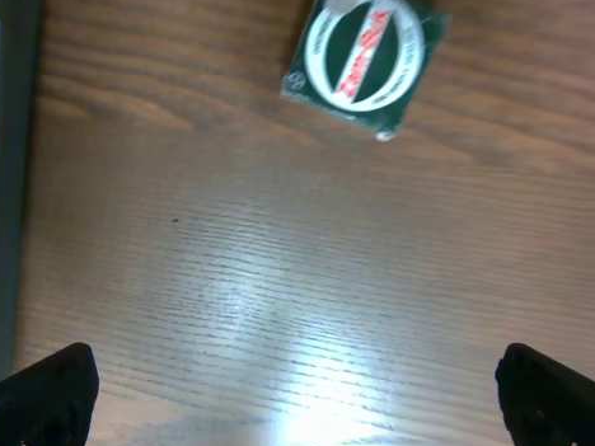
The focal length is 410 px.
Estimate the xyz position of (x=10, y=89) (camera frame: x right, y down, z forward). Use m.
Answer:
(-0.144, -0.067, 0.205)

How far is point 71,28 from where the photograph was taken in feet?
0.738

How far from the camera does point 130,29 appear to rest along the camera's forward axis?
8.82 inches

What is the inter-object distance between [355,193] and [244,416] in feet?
0.537

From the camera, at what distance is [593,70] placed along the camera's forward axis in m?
0.221

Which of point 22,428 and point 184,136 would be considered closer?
point 22,428

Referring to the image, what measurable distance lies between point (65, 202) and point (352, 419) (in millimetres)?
227

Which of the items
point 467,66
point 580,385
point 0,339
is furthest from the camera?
point 0,339

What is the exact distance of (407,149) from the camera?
233 mm

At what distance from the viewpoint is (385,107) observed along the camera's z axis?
20.3cm

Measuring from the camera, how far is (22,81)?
0.217 meters

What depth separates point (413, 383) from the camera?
0.863ft

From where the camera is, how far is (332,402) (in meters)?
0.268

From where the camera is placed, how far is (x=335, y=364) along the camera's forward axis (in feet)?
0.859

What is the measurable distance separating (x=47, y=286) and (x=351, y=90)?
219 millimetres

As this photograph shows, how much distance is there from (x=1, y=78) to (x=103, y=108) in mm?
51

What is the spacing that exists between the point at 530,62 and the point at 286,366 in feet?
0.740

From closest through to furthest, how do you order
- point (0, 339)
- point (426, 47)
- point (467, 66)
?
point (426, 47), point (467, 66), point (0, 339)

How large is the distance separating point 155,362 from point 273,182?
5.56 inches

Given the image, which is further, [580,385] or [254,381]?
[254,381]

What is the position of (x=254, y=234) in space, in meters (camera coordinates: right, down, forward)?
(-0.025, 0.007, 0.246)

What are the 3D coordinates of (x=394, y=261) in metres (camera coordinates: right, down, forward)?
(0.058, 0.023, 0.247)

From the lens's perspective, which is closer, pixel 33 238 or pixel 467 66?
pixel 467 66
